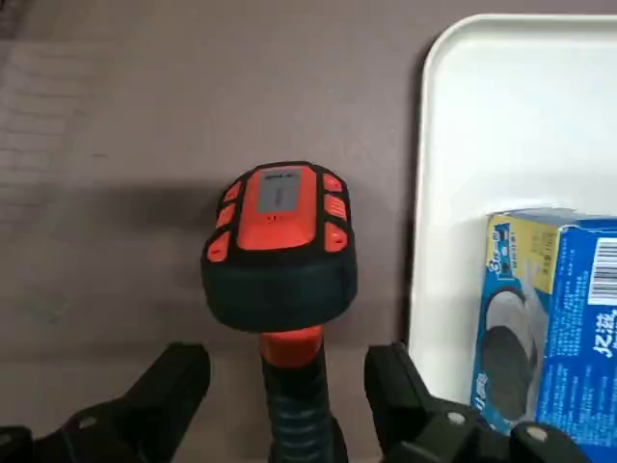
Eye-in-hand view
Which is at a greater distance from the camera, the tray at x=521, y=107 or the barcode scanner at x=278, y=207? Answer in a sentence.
The tray is farther.
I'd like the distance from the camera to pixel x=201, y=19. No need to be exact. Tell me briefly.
Close to 8 inches.
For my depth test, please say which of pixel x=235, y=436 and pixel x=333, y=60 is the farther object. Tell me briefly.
Pixel x=235, y=436.
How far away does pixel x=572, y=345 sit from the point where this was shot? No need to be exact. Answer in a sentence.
The camera is 7 inches from pixel x=572, y=345.
